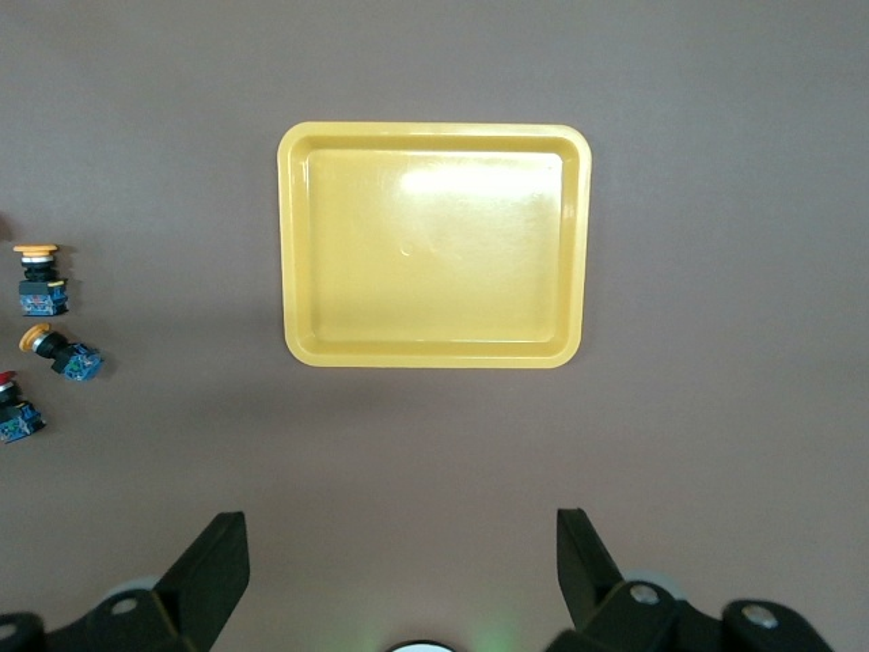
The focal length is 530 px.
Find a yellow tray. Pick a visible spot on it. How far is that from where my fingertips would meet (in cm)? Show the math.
Where the fingertips would meet: pixel (403, 519), depth ≈ 16.4 cm
Yellow tray: pixel (432, 238), depth ≈ 59.8 cm
Forward = object depth - fingertip depth = 59.8 - 16.4 = 43.4 cm
Right of the fingertips ≈ 0.5 cm
Down from the fingertips ≈ -16.2 cm
Total distance = √(forward² + right² + down²) = √(43.4² + 0.5² + (-16.2)²) = 46.3 cm
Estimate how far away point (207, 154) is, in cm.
58.0
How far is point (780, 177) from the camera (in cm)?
58.2
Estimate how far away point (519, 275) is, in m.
0.605
